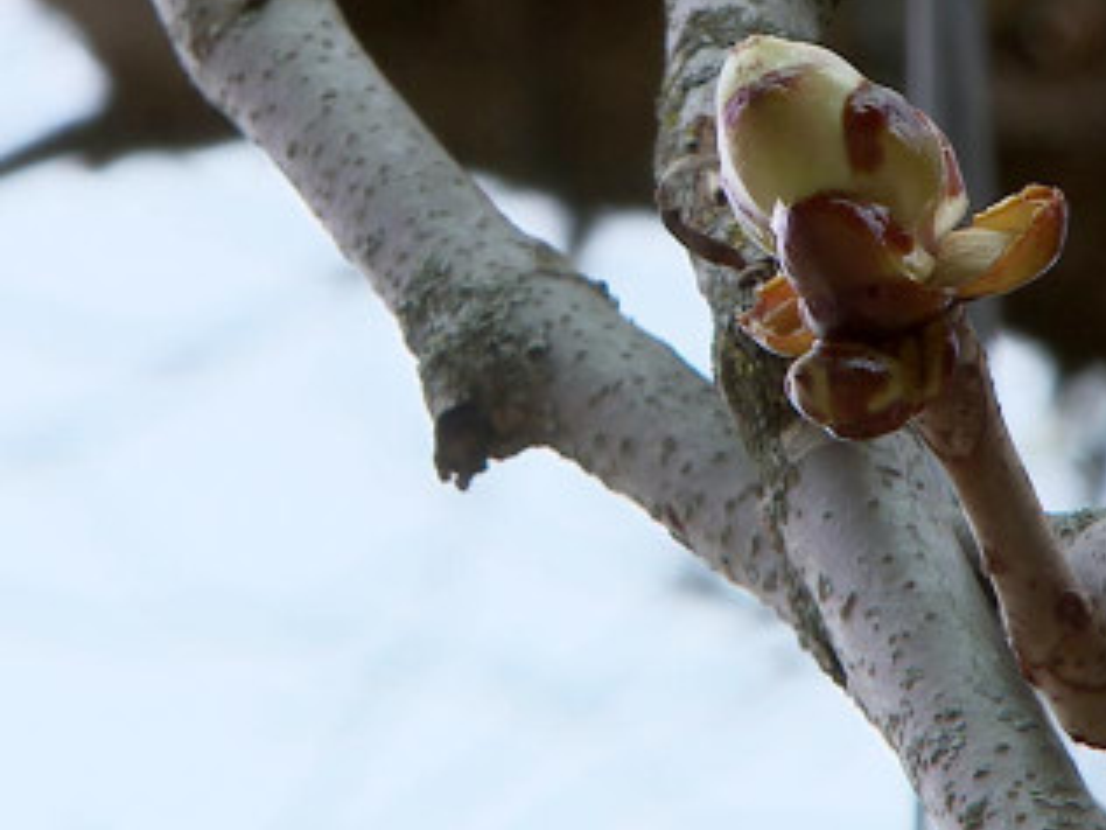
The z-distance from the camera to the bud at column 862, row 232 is 265 mm.
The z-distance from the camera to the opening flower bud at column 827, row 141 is 266 mm.
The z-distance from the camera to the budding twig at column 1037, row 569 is 282 mm.
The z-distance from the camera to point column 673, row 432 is 318 mm.
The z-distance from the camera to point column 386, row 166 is 345 mm.
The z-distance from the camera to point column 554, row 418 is 326 mm.
